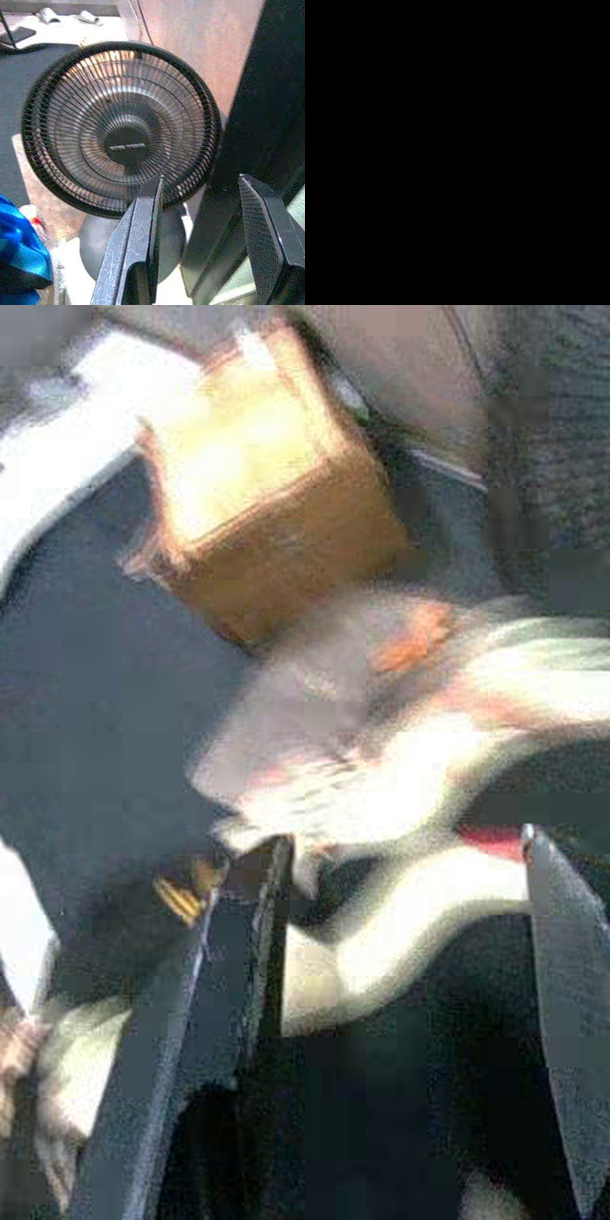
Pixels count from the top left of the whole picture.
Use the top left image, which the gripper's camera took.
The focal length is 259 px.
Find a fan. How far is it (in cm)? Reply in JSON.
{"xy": [123, 127], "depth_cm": 45.9}
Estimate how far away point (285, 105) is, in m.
0.260
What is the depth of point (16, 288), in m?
0.270
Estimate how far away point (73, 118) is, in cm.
44.2
